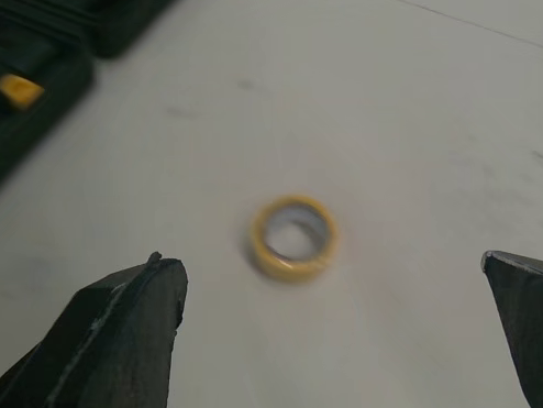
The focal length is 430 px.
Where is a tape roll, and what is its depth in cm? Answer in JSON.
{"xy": [301, 210], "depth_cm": 24.0}
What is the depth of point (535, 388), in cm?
7.9
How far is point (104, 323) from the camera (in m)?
0.064
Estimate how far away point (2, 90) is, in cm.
24.6
